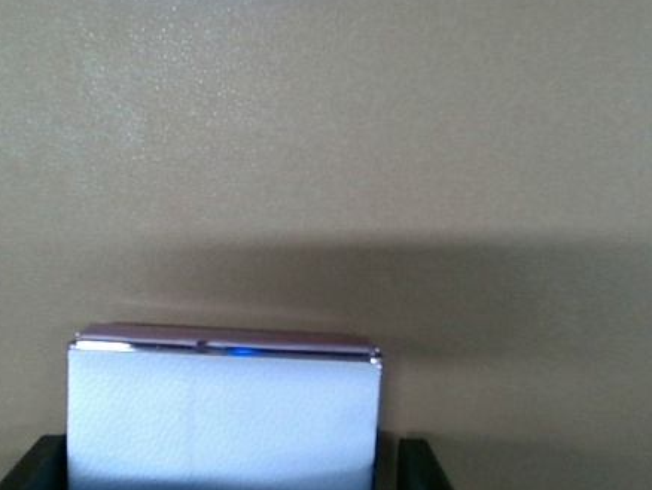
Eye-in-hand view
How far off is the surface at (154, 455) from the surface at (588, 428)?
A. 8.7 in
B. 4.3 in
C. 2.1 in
B. 4.3 in
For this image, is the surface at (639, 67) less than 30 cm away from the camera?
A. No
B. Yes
B. Yes
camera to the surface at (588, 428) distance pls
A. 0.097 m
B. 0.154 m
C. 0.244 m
B. 0.154 m
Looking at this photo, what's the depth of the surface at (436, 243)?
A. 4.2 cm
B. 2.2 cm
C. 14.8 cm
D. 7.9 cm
C. 14.8 cm
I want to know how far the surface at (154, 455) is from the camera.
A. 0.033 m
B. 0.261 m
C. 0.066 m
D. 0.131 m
D. 0.131 m
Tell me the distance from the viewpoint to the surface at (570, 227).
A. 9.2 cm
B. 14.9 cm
B. 14.9 cm
